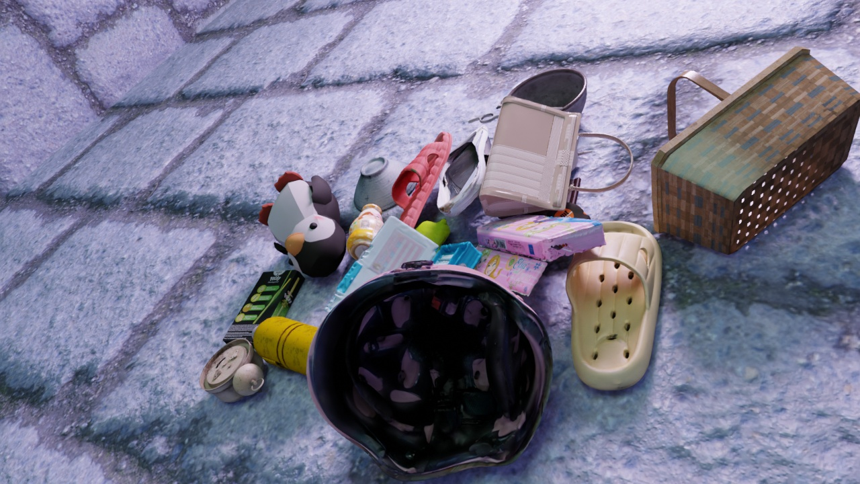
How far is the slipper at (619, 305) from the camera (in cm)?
73.7
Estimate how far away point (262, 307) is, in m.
1.022
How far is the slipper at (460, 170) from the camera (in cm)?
100.8
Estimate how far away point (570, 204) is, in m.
0.938
